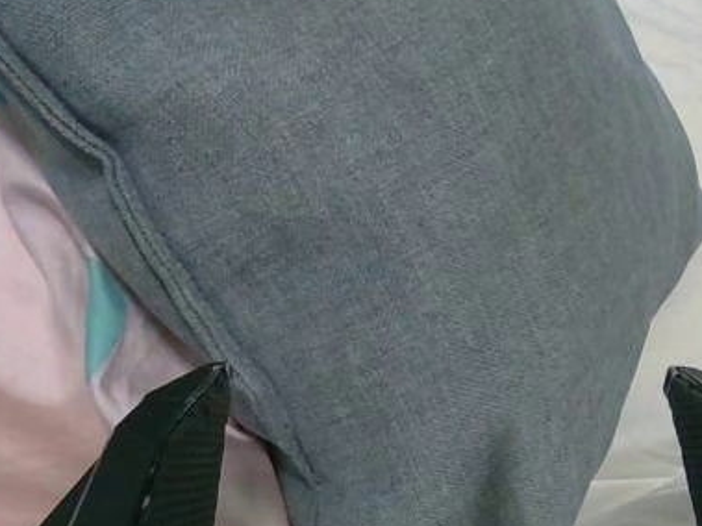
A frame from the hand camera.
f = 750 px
Please compute the straight-line distance between the spot at (132, 488) and the grey pillow near (393, 171).
(A) 2.6 in
(B) 0.9 in
(C) 1.5 in
(D) 4.3 in
(D)

Please compute the straight-line distance between the spot at (2, 25) and the spot at (32, 467).
(A) 2.3 in
(B) 6.0 in
(C) 3.7 in
(D) 1.4 in
(B)

Please compute the straight-line distance between the spot at (384, 162) and the spot at (325, 404).
(A) 2.3 in
(B) 11.0 in
(C) 6.6 in
(D) 3.9 in
(A)

Please compute the straight-line distance between the spot at (432, 367) and the spot at (223, 367).
(A) 2.9 in
(B) 1.3 in
(A)

What depth would a depth sensor at the camera report for the grey pillow near (393, 171)?
(A) 3.7 in
(B) 6.8 in
(B)

What's the camera depth reading for the spot at (32, 467)?
(A) 9.9 in
(B) 4.8 in
(A)

Estimate the distance between the camera and the spot at (384, 162).
(A) 6.8 in
(B) 10.6 in
(C) 4.4 in
(D) 2.8 in
(A)

Can you tell how far the spot at (432, 367) is from the camera?
(A) 2.4 in
(B) 6.9 in
(C) 4.9 in
(D) 3.4 in
(B)

